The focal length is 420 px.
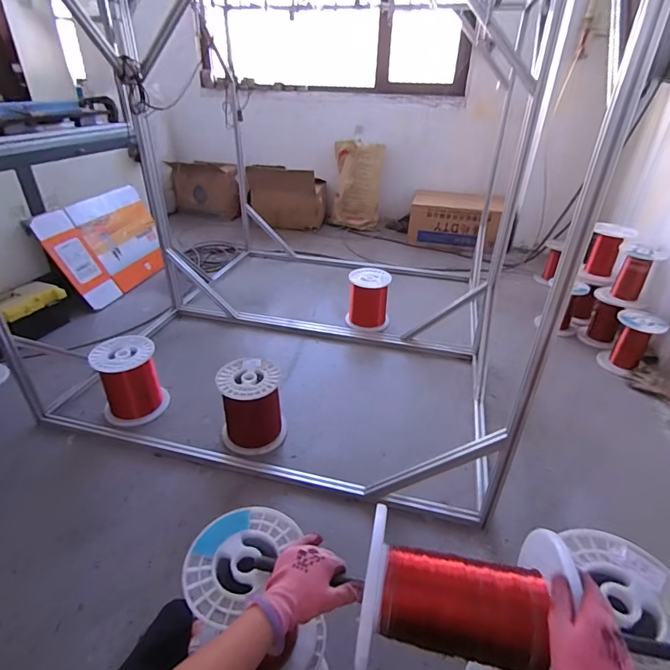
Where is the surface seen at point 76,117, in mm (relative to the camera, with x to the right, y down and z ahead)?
(-1327, -1113, 2143)

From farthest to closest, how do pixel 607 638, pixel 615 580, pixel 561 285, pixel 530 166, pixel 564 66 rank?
pixel 530 166
pixel 564 66
pixel 561 285
pixel 615 580
pixel 607 638

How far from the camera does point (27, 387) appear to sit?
1381mm

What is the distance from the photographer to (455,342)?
1756 millimetres

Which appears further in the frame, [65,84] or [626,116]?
[65,84]

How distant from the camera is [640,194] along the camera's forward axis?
2.035m

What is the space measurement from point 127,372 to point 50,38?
1812 mm

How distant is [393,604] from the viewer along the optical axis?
0.505m

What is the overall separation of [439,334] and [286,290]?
0.922 metres

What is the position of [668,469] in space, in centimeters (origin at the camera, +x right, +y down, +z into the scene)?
(106.1, 42.8, 132.9)

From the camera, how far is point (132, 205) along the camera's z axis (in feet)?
7.966

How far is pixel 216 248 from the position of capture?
2.709 metres

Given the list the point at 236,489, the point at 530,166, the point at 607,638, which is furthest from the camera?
the point at 530,166

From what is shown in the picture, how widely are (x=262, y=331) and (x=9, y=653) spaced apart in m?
1.267

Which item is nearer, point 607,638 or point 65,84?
point 607,638

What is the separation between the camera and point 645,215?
189.0 centimetres

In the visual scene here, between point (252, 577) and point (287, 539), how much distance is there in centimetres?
7.0

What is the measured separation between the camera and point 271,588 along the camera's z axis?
0.521 m

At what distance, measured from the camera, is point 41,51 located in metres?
2.014

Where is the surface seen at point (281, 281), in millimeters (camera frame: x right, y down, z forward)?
(-304, -304, 2389)

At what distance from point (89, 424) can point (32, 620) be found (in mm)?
647

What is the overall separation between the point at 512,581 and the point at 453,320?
4.302 feet

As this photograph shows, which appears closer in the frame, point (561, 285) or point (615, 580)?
point (615, 580)
